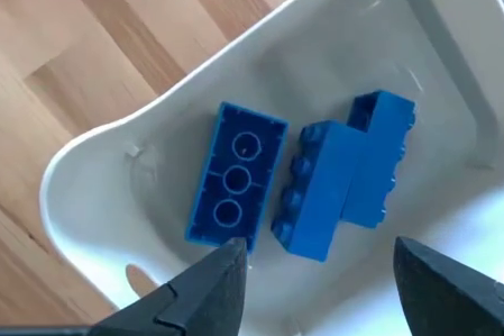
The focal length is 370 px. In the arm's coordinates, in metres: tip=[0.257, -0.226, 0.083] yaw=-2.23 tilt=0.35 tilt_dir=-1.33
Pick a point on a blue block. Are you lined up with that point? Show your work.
Blue block: at (249, 136)
Spot straight below the gripper: (276, 212)
Offset right in the picture ~ -0.015 m
Offset up in the picture ~ 0.038 m
Picture right, in the arm's axes = (cos(yaw), sin(yaw)) = (cos(-2.23), sin(-2.23)) = (-0.612, -0.790)
Picture up, in the arm's axes = (-sin(yaw), cos(yaw)) = (0.790, -0.612)
Move = offset right * picture right + offset up * picture up = -0.015 * (-0.612, -0.790) + 0.038 * (0.790, -0.612) = (0.039, -0.011) m
Goal = tip + move = (0.257, -0.226) + (0.039, -0.011) = (0.296, -0.237) m
Distance to move = sqrt(0.039**2 + (-0.011)**2) = 0.041 m
Lined up (within 0.02 m)? 0.041 >= 0.02, so no
